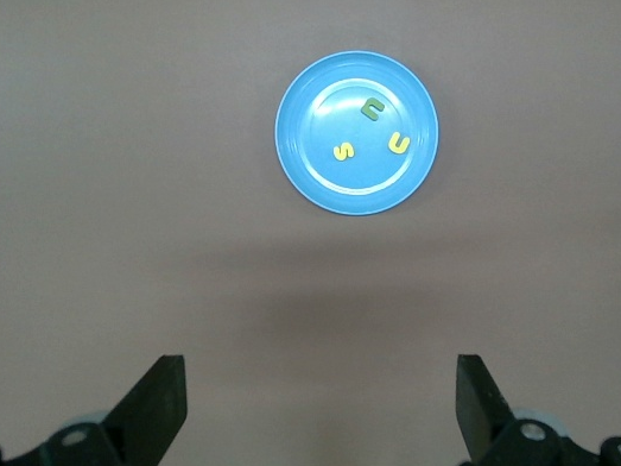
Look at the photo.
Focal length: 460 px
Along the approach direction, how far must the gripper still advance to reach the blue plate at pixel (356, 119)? Around 0.420 m forward.
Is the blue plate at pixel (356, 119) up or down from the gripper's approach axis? You'd move up.
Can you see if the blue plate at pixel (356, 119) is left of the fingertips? No
